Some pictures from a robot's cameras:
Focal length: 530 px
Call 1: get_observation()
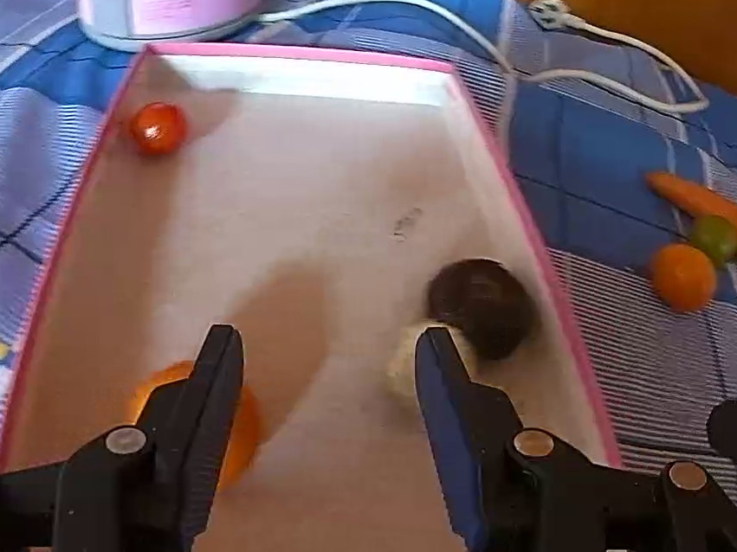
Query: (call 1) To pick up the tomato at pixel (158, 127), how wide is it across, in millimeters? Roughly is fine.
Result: 29
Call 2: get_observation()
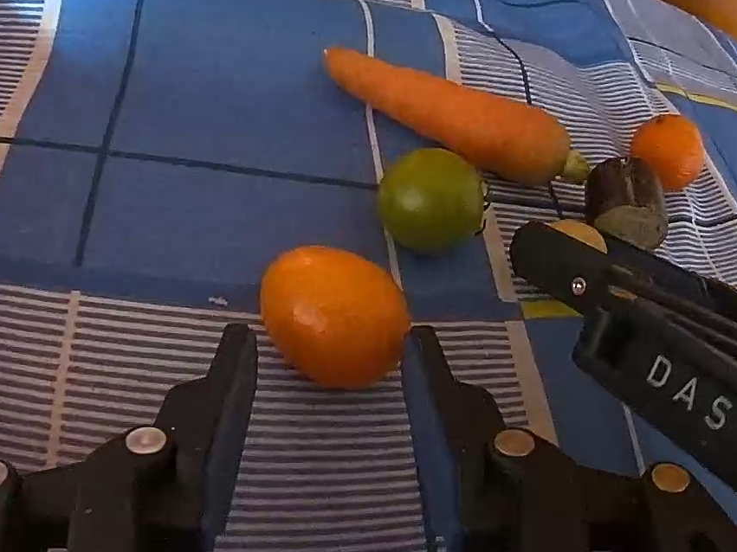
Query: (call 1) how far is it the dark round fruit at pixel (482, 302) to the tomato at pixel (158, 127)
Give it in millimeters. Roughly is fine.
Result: 167
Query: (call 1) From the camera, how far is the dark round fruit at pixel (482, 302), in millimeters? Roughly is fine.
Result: 192
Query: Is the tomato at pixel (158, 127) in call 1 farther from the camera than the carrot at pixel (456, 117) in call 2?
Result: Yes
